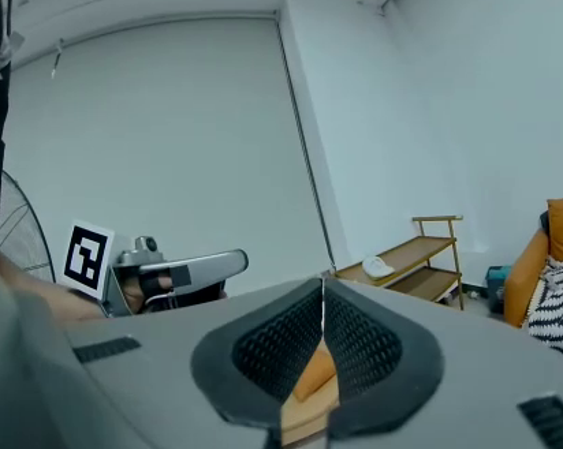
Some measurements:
The point at (388, 32) vs the point at (452, 81): is the first one farther from the camera?
1. Yes 2. No
1. Yes
Camera-to-point at (146, 171) range?
1. 0.27 meters 2. 0.53 meters 3. 0.13 meters 4. 1.05 meters
4. 1.05 meters
Give me the depth of the point at (458, 160).
1. 0.59 meters 2. 0.18 meters 3. 0.33 meters 4. 1.06 meters
4. 1.06 meters
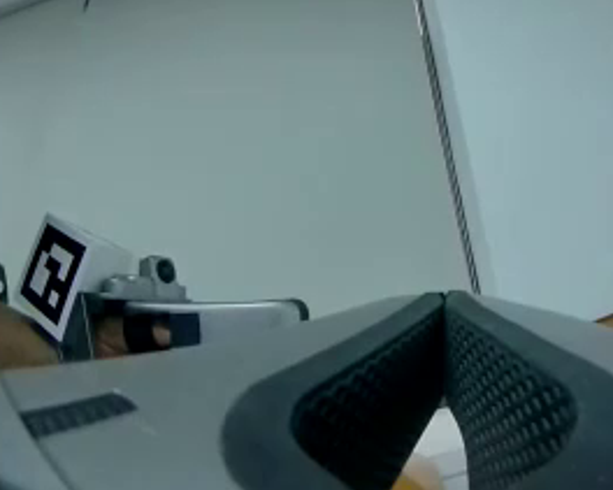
The point at (170, 326) vs the point at (381, 231): is the first one farther from the camera?
1. Yes 2. No
2. No
Camera-to-point at (535, 138) range?
1. 1.49 meters 2. 0.94 meters
2. 0.94 meters
Give me the depth of the point at (214, 98).
1. 0.39 meters 2. 2.73 meters 3. 0.74 meters 4. 1.42 meters
4. 1.42 meters
